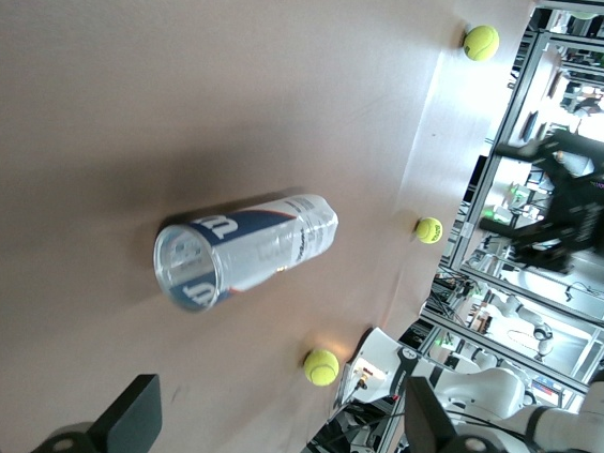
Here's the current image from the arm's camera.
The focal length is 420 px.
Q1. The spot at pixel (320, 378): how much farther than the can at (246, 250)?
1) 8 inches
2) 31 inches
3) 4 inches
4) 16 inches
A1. 4) 16 inches

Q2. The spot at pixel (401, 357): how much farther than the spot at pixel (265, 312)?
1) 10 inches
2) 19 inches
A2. 2) 19 inches

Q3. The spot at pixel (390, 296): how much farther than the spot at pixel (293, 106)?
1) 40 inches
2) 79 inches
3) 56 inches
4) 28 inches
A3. 4) 28 inches

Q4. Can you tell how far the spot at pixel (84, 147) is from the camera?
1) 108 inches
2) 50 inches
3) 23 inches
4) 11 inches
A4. 4) 11 inches

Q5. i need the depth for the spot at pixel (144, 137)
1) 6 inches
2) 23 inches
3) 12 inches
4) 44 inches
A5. 3) 12 inches

